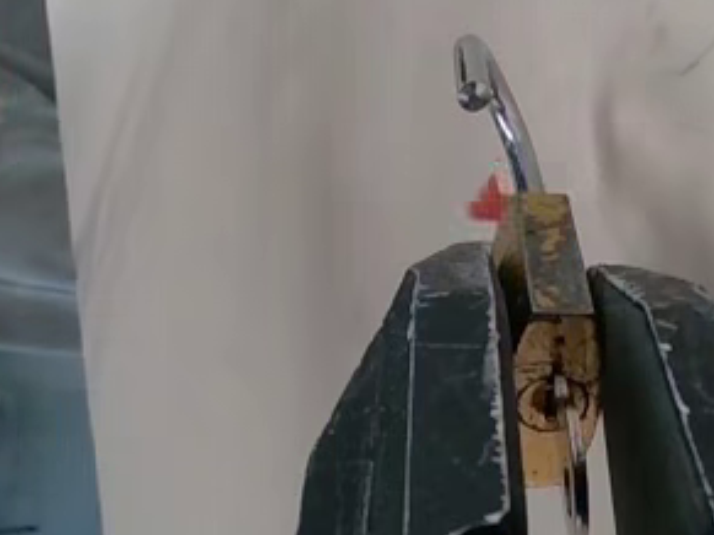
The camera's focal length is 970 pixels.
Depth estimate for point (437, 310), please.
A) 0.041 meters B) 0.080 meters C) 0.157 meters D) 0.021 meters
B) 0.080 meters
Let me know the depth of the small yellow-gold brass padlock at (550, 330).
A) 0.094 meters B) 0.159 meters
A) 0.094 meters
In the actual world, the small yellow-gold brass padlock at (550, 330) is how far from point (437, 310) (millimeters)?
19 millimeters.
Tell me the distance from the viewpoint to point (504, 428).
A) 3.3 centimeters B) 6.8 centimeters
B) 6.8 centimeters
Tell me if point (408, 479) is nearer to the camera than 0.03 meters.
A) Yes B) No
B) No
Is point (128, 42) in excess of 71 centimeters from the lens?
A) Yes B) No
B) No
